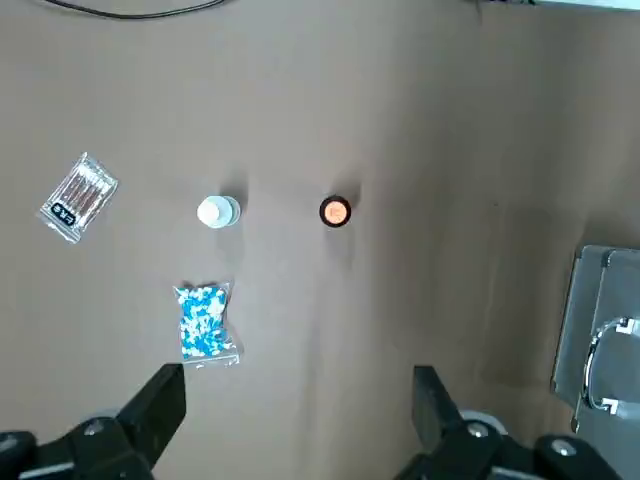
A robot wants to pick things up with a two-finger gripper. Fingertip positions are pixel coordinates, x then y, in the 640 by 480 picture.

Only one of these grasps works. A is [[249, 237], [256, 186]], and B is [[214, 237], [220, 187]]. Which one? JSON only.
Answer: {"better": "B", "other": "misses"}

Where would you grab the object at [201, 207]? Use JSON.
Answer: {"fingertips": [[215, 189], [219, 234]]}

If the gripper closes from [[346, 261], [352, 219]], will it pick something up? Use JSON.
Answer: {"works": false, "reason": "finger_hits_object"}

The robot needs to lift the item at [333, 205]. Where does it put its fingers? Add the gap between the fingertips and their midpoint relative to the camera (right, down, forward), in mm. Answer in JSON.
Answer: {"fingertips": [[321, 229], [349, 193]], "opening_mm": 64, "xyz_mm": [19, -48, 546]}

